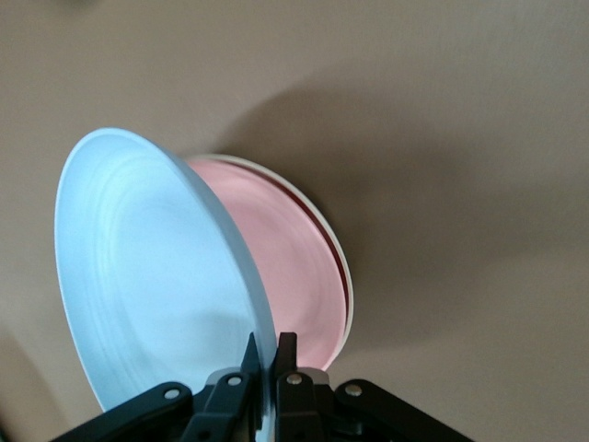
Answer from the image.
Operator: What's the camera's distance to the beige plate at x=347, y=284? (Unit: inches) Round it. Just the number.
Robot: 9
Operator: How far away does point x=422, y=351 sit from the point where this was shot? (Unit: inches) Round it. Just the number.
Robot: 10
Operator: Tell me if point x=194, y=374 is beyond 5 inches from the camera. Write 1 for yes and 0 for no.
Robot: 1
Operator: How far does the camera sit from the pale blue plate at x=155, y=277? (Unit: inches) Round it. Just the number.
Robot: 9
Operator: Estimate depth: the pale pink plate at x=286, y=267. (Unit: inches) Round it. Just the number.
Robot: 10
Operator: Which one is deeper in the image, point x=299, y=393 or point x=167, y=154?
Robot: point x=167, y=154
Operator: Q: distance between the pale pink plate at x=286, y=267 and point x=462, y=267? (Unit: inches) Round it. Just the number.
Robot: 5
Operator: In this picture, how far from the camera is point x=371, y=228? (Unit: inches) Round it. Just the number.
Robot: 10
